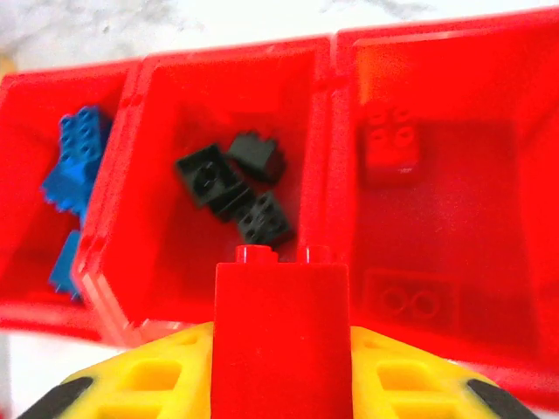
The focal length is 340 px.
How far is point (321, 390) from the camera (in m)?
0.072
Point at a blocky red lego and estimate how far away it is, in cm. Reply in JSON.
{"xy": [282, 366], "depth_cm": 7.4}
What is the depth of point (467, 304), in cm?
19.5
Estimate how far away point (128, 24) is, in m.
0.359
